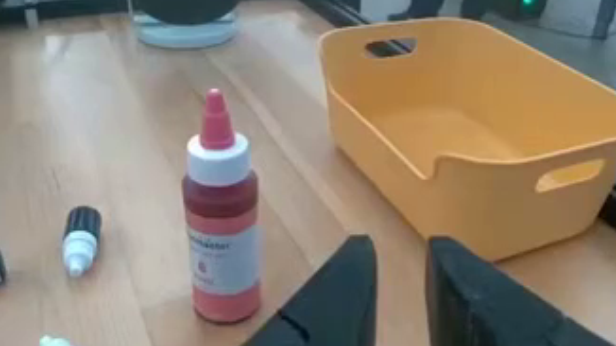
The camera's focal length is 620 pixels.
Q: Is the width of the yellow plastic bin at x=482, y=133 shorter than 150mm?
A: no
Q: what sideways direction should the yellow plastic bin at x=482, y=133 move in to be centred in the image horizontally?
A: left
